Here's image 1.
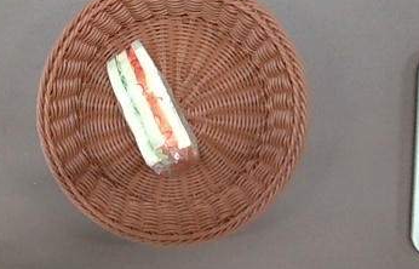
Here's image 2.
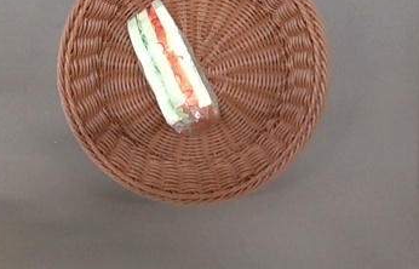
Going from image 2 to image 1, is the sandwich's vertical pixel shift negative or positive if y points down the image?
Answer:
positive
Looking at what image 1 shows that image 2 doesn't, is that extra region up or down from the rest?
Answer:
up
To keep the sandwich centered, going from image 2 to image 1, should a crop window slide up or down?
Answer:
down
